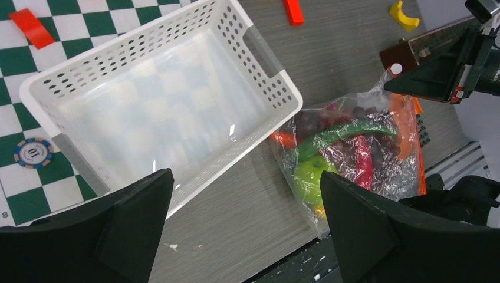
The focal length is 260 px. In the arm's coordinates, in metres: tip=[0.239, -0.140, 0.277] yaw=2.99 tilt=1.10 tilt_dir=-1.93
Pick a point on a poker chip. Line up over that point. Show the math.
Poker chip: at (33, 151)
Where the gripper would land: (183, 183)
Gap right in the picture ≈ -0.190 m
Gap up in the picture ≈ 0.038 m
Picture right, in the arm's axes = (cos(yaw), sin(yaw)) = (cos(2.99), sin(2.99)) = (-0.989, 0.151)
Picture up, in the arm's axes = (-sin(yaw), cos(yaw)) = (-0.151, -0.989)
Move = gap right × picture right + gap up × picture up = -0.190 × (-0.989, 0.151) + 0.038 × (-0.151, -0.989) = (0.182, -0.066) m
New position = tip + move = (0.239, -0.140) + (0.182, -0.066) = (0.421, -0.206) m
Length of the move = √(0.182² + (-0.066)²) = 0.194 m
Lined up to begin with (within 0.02 m)? 0.194 ≥ 0.02, so no
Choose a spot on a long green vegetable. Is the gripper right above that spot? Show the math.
Long green vegetable: at (316, 142)
Where the gripper would land: (183, 183)
Gap right in the picture ≈ 0.195 m
Gap up in the picture ≈ 0.064 m
Picture right, in the arm's axes = (cos(yaw), sin(yaw)) = (cos(2.99), sin(2.99)) = (-0.989, 0.151)
Picture up, in the arm's axes = (-sin(yaw), cos(yaw)) = (-0.151, -0.989)
Move = gap right × picture right + gap up × picture up = 0.195 × (-0.989, 0.151) + 0.064 × (-0.151, -0.989) = (-0.203, -0.034) m
New position = tip + move = (0.239, -0.140) + (-0.203, -0.034) = (0.036, -0.174) m
Length of the move = √((-0.203)² + (-0.034)²) = 0.206 m
Lined up (within 0.02 m)? 0.206 ≥ 0.02, so no
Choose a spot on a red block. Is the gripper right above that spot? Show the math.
Red block: at (28, 23)
Where the gripper would land: (183, 183)
Gap right in the picture ≈ -0.210 m
Gap up in the picture ≈ 0.203 m
Picture right, in the arm's axes = (cos(yaw), sin(yaw)) = (cos(2.99), sin(2.99)) = (-0.989, 0.151)
Picture up, in the arm's axes = (-sin(yaw), cos(yaw)) = (-0.151, -0.989)
Move = gap right × picture right + gap up × picture up = -0.210 × (-0.989, 0.151) + 0.203 × (-0.151, -0.989) = (0.177, -0.232) m
New position = tip + move = (0.239, -0.140) + (0.177, -0.232) = (0.416, -0.372) m
Length of the move = √(0.177² + (-0.232)²) = 0.292 m
Lined up (within 0.02 m)? 0.292 ≥ 0.02, so no
